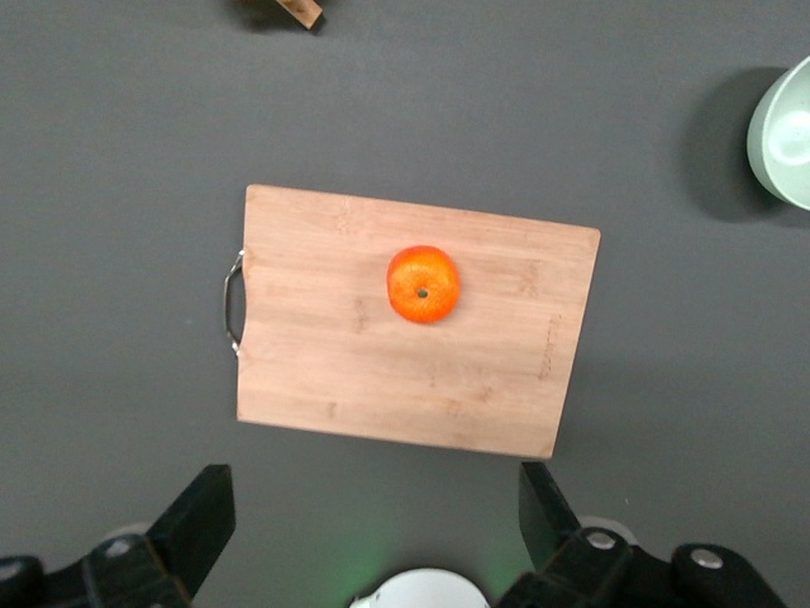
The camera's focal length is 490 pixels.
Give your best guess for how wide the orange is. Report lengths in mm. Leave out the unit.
62

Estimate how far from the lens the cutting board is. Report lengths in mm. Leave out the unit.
485

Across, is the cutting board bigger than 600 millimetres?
No

